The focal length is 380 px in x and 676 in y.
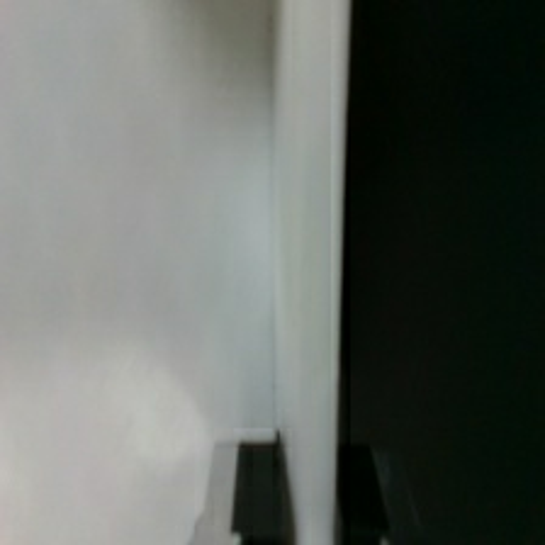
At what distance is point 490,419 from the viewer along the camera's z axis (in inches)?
5.28
